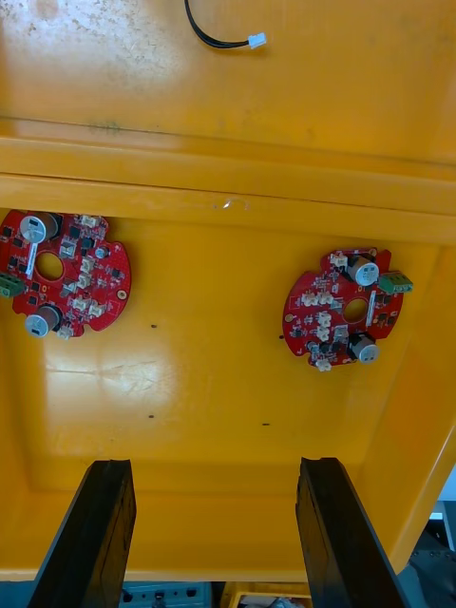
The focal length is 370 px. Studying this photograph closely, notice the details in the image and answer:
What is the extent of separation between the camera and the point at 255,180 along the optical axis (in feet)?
0.547

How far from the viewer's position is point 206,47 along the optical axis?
199mm

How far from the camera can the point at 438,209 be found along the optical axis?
175 mm

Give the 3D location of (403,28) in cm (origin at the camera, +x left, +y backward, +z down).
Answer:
(-10.0, -19.9, -14.4)

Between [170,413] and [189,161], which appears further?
[170,413]

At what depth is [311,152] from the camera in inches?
8.74

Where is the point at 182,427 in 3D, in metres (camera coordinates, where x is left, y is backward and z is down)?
(0.030, -0.311, 0.110)

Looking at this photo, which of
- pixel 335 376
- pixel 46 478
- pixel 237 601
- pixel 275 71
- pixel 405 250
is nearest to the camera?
pixel 275 71

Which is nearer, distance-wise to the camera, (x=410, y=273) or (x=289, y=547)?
(x=410, y=273)

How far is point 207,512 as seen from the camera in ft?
1.095

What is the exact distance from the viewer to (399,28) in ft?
0.653

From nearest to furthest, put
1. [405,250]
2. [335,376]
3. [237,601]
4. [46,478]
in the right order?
[405,250], [335,376], [46,478], [237,601]

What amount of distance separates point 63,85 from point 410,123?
0.201 meters

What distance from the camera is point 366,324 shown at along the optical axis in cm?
26.9

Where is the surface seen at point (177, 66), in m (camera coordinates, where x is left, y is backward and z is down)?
(0.023, -0.203, -0.125)

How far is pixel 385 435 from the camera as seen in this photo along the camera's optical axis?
0.308 metres

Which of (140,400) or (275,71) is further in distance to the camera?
(140,400)

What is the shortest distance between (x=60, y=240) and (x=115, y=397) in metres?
0.134

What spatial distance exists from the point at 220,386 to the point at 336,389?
0.309ft

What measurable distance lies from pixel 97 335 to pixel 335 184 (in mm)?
191

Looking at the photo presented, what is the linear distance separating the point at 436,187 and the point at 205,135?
12.6 cm

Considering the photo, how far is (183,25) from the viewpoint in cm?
19.5

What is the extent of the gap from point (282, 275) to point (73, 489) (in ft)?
0.896
